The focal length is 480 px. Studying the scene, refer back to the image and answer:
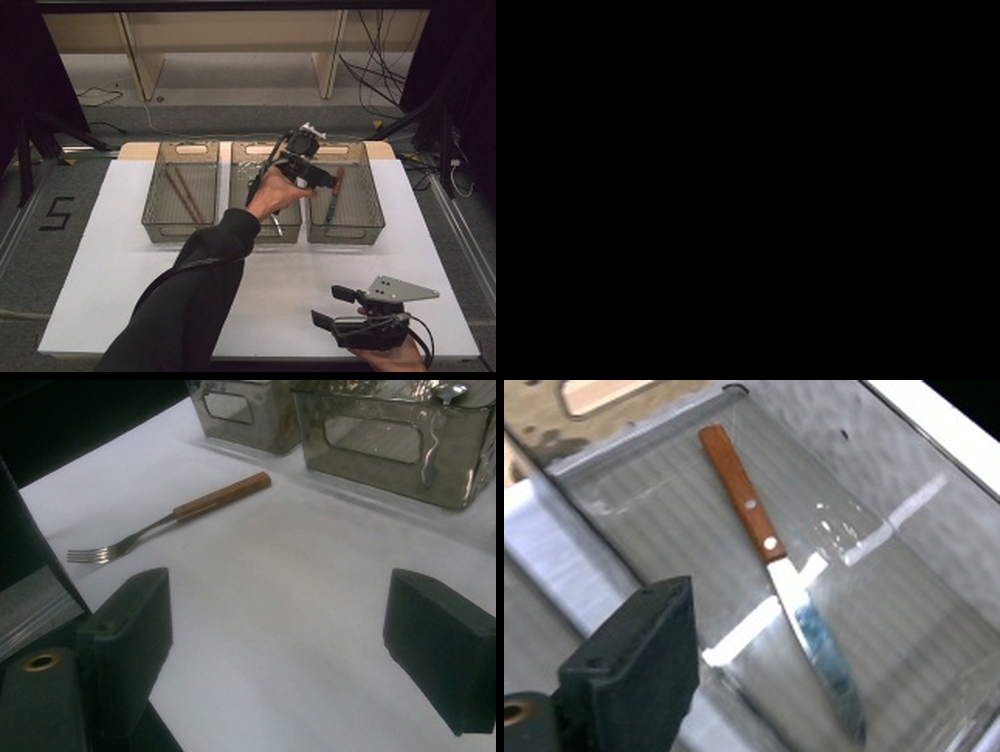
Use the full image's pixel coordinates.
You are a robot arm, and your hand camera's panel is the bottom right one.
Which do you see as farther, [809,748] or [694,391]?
[694,391]

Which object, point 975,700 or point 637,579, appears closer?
point 637,579

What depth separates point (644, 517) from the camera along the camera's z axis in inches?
11.16

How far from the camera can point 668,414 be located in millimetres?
312

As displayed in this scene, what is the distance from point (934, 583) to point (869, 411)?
0.11 meters

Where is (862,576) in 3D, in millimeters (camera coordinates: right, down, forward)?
(65, 6, 274)

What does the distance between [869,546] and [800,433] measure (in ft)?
0.29

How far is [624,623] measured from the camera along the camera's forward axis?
83mm

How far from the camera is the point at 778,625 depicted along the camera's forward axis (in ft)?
0.85

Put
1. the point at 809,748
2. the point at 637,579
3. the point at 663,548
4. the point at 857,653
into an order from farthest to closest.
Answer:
the point at 663,548 > the point at 857,653 > the point at 809,748 > the point at 637,579

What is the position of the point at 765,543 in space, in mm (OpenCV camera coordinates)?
(8, -12, 271)

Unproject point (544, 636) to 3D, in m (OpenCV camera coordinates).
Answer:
(-0.100, 0.035, 0.250)

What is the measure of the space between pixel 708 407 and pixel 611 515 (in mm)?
99

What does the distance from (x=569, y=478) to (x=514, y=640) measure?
9.7cm

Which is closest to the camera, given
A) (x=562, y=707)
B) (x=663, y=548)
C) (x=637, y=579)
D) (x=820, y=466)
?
(x=562, y=707)

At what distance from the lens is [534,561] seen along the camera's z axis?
26.7cm

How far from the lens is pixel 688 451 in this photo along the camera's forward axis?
0.31 m

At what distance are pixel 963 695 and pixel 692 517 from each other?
0.18 metres

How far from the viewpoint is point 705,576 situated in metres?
0.27

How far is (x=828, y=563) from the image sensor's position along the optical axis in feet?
0.91

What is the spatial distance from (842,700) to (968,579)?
101 mm

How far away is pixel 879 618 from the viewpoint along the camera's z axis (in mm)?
263

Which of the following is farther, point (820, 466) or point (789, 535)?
point (820, 466)
